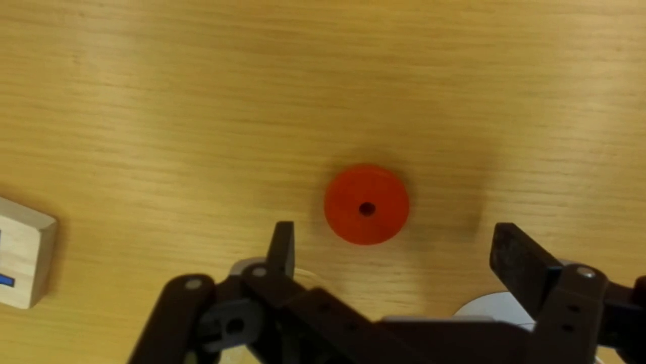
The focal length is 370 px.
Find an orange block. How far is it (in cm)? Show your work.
Location: (366, 191)
Edge pixels: (324, 204), (409, 204)
Size in the image = 409 - 324 = 85 px
Actual size ≈ 3.7 cm
Distance from the camera = focal length × actual size / size in the image = 370 × 3.7 / 85 = 16.1 cm
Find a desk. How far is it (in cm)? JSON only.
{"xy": [176, 101], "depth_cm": 15.7}
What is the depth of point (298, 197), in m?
0.171
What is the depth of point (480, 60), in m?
0.144
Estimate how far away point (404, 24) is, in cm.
14.0
